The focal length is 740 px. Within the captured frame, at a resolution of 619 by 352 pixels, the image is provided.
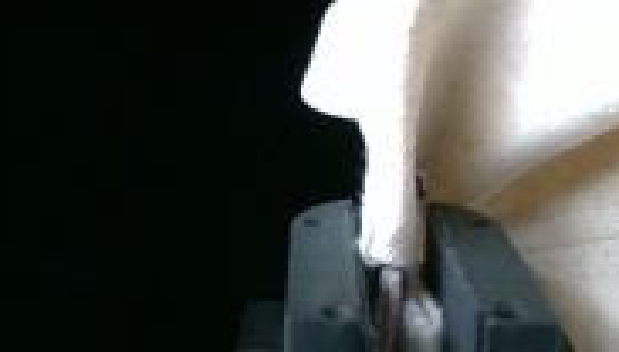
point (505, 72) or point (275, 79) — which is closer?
point (505, 72)

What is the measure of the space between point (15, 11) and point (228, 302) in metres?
0.56

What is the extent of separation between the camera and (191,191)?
46.58 inches

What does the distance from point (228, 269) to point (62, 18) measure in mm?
466

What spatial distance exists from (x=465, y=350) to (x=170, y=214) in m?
1.12

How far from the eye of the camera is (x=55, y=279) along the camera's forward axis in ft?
3.64

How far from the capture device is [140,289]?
3.833ft

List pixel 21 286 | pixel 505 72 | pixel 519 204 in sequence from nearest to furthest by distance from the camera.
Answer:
1. pixel 505 72
2. pixel 519 204
3. pixel 21 286

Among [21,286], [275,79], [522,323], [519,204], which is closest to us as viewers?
[522,323]

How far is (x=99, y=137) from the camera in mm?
1115

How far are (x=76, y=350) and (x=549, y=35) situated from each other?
1130 mm

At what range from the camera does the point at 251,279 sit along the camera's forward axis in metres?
1.25

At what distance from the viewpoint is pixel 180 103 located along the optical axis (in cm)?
115.9

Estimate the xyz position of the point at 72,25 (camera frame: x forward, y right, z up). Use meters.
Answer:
(1.080, -0.342, 0.216)

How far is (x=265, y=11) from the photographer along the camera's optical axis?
3.930 ft

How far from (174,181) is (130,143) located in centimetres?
9.1

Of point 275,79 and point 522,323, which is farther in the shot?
point 275,79

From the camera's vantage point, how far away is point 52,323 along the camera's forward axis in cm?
111.6

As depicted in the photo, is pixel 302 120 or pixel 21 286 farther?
pixel 302 120

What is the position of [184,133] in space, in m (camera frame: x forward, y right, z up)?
(1.168, -0.197, 0.065)

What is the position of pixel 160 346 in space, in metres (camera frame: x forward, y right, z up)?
(1.195, -0.243, -0.280)

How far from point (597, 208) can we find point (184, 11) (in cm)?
106.1

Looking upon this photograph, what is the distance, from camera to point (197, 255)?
3.945 ft
